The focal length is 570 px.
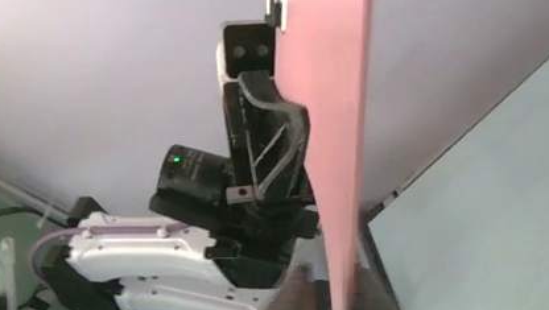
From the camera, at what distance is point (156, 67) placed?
2.703 ft

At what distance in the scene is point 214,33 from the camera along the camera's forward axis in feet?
2.646

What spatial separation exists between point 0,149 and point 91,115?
14.3 cm

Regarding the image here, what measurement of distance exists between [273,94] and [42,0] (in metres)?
0.492

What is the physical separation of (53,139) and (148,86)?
0.533 ft

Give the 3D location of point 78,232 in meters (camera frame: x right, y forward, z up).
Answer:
(-0.205, 0.623, -0.084)

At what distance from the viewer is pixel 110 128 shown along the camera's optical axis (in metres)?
0.865

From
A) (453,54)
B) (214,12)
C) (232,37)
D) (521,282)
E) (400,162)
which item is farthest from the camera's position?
(400,162)

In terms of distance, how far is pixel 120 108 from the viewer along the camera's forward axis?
85.0 cm

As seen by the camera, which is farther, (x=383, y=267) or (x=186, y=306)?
(x=383, y=267)

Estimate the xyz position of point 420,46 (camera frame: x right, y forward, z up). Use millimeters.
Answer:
(217, 841, 159)

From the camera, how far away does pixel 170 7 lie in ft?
2.574

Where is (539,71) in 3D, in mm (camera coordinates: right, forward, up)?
(373, 778, 118)

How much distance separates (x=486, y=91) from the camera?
2.907 ft

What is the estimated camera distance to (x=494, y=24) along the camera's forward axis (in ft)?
2.731

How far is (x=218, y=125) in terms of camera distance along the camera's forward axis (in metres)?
0.875

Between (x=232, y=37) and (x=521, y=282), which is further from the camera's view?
(x=521, y=282)

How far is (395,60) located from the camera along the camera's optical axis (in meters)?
0.847

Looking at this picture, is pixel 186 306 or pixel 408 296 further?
pixel 408 296

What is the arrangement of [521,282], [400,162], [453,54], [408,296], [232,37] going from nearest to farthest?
[232,37]
[521,282]
[408,296]
[453,54]
[400,162]

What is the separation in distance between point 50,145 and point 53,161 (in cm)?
2.7

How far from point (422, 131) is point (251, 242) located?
50.0cm

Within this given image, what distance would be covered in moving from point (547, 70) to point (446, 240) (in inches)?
10.98
